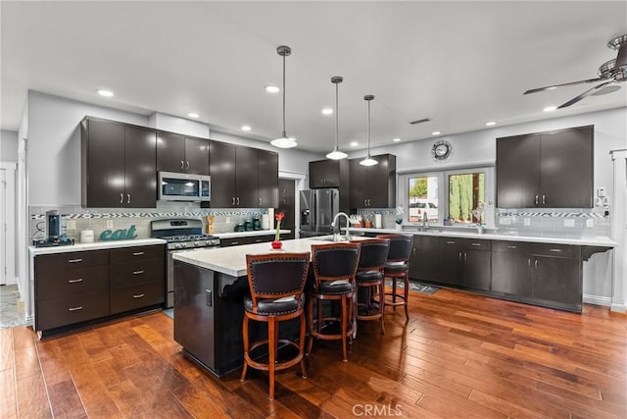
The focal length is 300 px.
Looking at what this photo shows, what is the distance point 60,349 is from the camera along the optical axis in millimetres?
2914

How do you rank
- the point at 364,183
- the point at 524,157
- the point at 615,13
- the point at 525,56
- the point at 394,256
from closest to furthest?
the point at 615,13, the point at 525,56, the point at 394,256, the point at 524,157, the point at 364,183

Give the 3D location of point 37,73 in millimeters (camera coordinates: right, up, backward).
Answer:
(-2759, 1363, -3027)

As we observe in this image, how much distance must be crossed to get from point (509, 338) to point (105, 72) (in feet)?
16.2

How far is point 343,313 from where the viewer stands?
8.70 ft

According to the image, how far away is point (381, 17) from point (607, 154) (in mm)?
4165

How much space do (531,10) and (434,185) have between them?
4.09m

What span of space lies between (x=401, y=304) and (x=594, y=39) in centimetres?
303

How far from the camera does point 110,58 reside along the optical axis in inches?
108

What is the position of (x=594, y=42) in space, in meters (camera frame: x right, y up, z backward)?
(2.29, 1.36, -2.47)

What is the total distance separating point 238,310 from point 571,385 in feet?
8.78

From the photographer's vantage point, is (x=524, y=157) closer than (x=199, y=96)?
No

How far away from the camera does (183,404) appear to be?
2090 mm

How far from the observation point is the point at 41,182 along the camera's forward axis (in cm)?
357

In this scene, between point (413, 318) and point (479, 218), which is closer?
point (413, 318)

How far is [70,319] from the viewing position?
3.31 metres

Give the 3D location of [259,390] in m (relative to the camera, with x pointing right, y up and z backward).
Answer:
(-0.41, -1.34, -2.25)

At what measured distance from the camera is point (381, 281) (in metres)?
3.22

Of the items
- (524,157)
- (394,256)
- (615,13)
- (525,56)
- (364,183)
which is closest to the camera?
(615,13)

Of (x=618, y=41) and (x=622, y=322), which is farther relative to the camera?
(x=622, y=322)

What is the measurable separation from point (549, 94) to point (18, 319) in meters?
6.93

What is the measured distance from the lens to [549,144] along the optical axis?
14.6ft

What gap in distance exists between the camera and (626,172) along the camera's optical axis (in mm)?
4039
